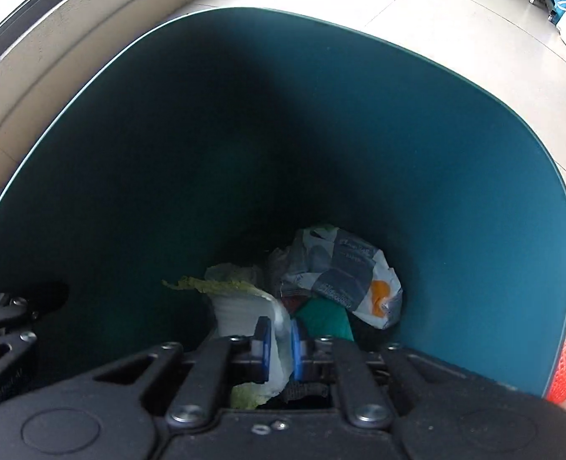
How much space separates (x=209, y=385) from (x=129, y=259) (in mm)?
173

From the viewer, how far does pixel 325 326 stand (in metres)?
0.264

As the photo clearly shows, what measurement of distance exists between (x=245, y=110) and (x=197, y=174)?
62mm

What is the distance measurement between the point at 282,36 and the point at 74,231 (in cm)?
15.6

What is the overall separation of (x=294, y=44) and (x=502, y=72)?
2.137 ft

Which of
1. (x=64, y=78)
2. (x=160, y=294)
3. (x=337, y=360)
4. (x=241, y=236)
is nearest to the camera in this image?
(x=337, y=360)

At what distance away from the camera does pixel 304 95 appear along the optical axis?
17.3cm

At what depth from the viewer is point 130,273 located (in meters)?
0.215

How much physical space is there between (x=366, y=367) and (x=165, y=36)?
0.581 feet

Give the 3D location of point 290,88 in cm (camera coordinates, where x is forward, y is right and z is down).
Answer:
(17.2, 0.5, -8.4)

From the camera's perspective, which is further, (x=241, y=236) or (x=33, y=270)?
(x=241, y=236)

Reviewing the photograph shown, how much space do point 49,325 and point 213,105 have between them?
0.172 m

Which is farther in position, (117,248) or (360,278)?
(360,278)

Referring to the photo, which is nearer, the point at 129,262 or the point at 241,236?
the point at 129,262

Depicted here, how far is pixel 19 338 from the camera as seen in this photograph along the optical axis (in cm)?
9.4

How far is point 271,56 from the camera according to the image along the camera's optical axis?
0.154 metres

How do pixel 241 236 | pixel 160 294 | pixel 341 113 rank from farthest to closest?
pixel 241 236, pixel 160 294, pixel 341 113

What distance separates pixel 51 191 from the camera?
12.8 centimetres

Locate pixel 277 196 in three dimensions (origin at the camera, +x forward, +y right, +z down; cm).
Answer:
(29.8, -0.5, -3.2)

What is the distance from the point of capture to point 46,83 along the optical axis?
1.520ft

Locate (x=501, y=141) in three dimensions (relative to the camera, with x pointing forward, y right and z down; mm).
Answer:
(107, 93, -40)

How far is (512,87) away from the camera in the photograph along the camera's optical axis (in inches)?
18.92

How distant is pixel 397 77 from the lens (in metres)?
0.124
